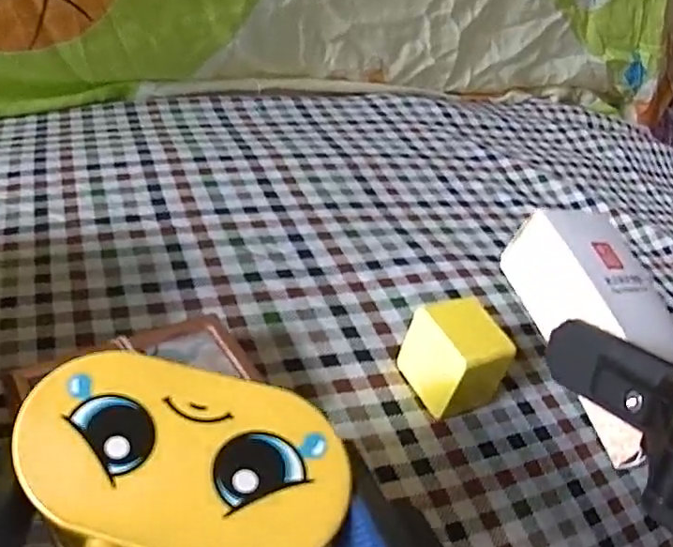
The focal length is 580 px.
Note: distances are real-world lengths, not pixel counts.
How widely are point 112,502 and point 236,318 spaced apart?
0.125 m

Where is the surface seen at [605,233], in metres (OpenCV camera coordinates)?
(0.092, -0.014, 0.178)

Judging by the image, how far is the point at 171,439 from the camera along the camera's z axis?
0.313 feet

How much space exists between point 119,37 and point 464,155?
225 mm

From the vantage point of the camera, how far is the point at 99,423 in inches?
3.68

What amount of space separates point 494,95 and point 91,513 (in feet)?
1.503

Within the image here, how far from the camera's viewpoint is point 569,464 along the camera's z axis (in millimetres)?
188

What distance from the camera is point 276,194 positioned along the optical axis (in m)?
0.282

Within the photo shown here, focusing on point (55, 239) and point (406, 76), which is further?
point (406, 76)

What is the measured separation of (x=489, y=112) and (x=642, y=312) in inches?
12.32

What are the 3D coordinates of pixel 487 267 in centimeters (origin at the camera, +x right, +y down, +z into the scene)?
(7.4, -0.3, 27.1)

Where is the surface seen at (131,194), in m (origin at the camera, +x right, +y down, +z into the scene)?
(-0.096, -0.038, 0.258)

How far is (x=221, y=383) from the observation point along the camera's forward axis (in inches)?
4.18

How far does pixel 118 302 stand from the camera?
20.2cm

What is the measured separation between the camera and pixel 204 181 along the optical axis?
0.278 metres

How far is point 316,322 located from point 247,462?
0.398ft

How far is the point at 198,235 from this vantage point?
9.57 inches

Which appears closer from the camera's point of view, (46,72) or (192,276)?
(192,276)

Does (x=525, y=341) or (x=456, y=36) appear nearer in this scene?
(x=525, y=341)

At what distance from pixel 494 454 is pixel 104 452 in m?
0.138

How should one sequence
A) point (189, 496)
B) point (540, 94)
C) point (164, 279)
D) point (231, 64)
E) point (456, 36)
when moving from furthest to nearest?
point (540, 94) → point (456, 36) → point (231, 64) → point (164, 279) → point (189, 496)

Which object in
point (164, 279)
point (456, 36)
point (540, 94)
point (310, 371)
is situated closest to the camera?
point (310, 371)

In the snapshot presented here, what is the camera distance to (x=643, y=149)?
1.500 ft
